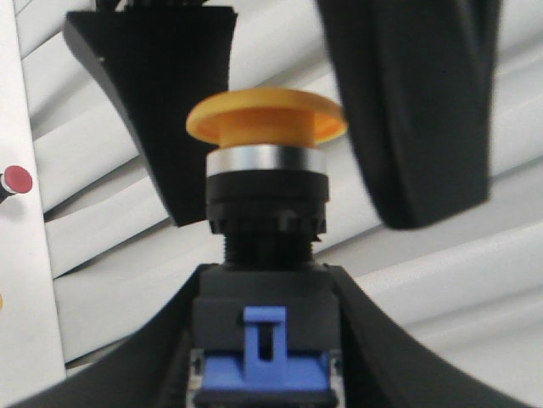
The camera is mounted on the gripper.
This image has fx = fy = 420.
Which one is more distant from the lens: the spot at (515,195) or the spot at (29,42)? spot at (29,42)
Estimate depth: the spot at (398,286). Report lengths in millimetres. 411
From the camera, how far is the spot at (394,258), in millimetres? 461
Between the spot at (517,133) and the spot at (226,28), what's closest to the camera? spot at (226,28)
What is the distance between the camera and the spot at (541,43), in millimetres? 429
how far between the spot at (226,28) and the spot at (29,42)
Report lengths in millimetres. 754
If you stretched a string from the spot at (394,258) straight to the spot at (398,286), how long would it be, in millimetres? 55
Between the spot at (515,195) and the spot at (517,133), how far is it, in millimetres? 66
